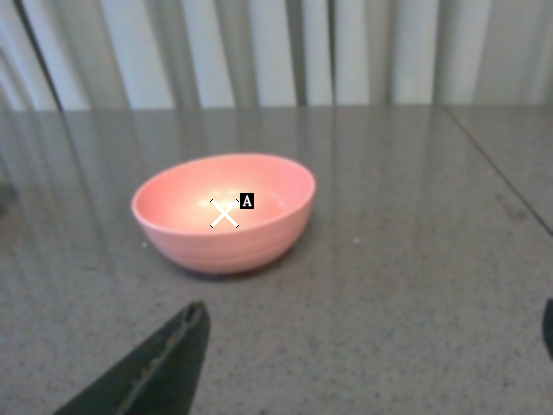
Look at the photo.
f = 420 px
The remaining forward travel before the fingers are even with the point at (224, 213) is 0.252 metres.
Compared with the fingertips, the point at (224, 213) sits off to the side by 0.105 metres left.
